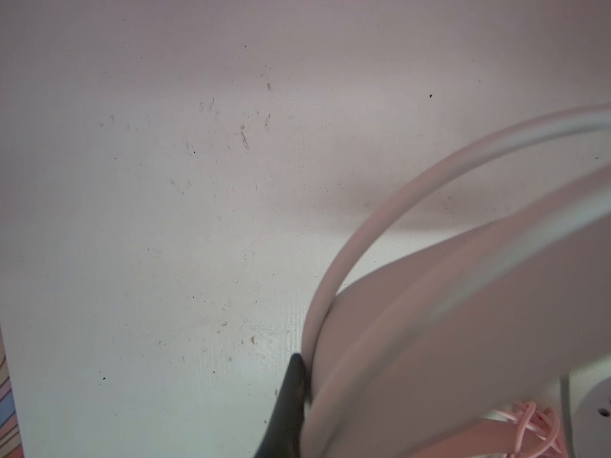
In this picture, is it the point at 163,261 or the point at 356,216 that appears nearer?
the point at 356,216

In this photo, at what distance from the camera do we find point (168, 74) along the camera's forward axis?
0.827 ft

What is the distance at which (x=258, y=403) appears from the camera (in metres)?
0.293

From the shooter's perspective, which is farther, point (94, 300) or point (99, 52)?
point (94, 300)

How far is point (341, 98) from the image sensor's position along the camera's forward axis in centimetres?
24.2

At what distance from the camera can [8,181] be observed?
0.281m

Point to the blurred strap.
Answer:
(484, 266)

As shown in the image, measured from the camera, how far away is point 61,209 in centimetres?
28.1

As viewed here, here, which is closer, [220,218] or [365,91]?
[365,91]

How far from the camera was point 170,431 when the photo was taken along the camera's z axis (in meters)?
0.308

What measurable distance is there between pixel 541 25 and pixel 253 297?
14.05 inches

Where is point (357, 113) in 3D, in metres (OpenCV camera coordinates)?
(0.050, -0.103, 0.242)

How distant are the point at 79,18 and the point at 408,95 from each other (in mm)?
329

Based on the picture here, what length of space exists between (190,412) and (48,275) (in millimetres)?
216

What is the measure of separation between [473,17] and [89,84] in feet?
1.222

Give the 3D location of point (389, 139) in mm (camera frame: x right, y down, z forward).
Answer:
(81, -80, 243)

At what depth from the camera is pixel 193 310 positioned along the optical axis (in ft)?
0.931

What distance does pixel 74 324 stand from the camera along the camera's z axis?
299mm
